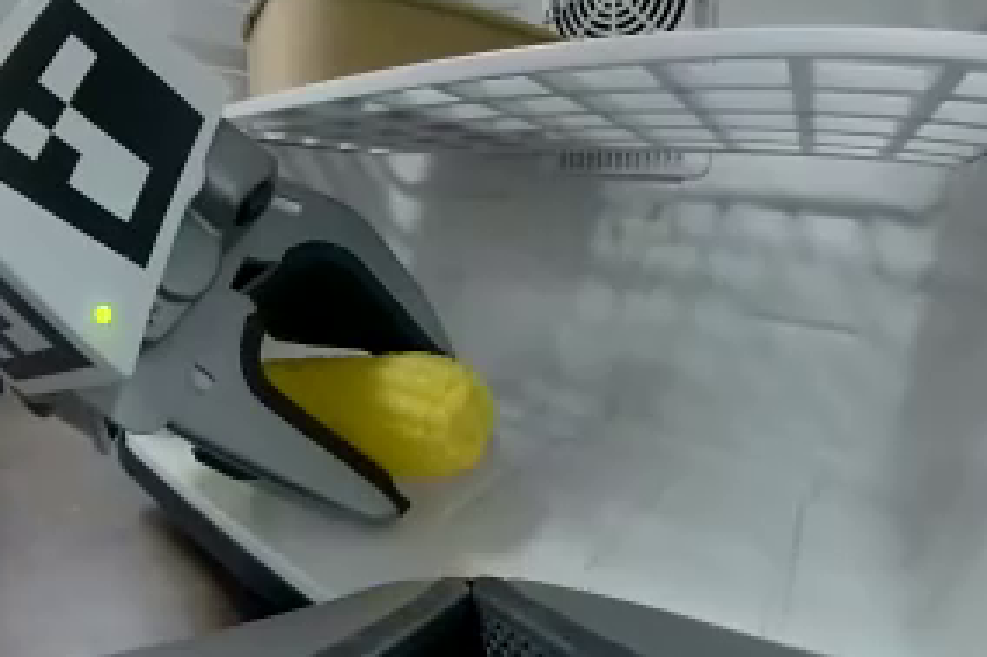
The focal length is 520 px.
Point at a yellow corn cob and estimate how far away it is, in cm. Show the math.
Location: (415, 411)
Opposite edges: (378, 356), (378, 460)
Size in pixels = 460 - 356 = 104 px
Actual size ≈ 4.0 cm
Depth = focal length × actual size / size in pixels = 520 × 4.0 / 104 = 20.0 cm
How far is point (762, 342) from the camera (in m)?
0.262
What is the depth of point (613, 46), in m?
0.121
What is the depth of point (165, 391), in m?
0.140
